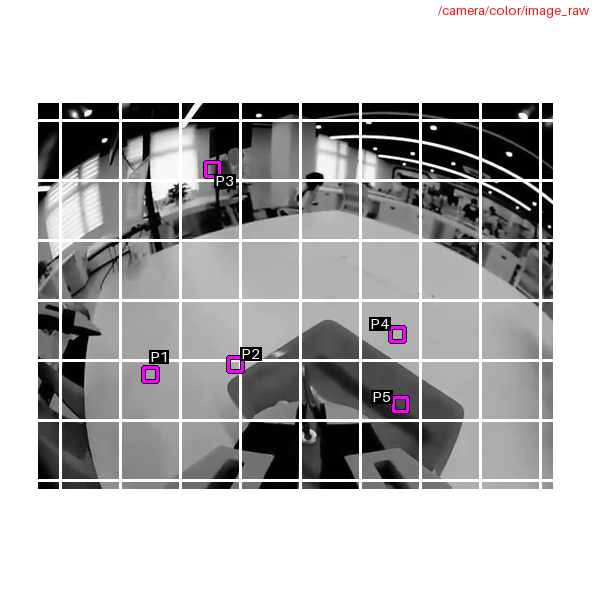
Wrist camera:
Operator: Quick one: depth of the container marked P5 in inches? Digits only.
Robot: 5.8
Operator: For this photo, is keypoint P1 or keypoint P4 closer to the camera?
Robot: keypoint P1
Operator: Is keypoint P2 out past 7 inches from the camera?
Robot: yes
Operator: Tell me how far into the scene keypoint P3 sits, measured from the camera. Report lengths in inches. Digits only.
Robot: 59.0
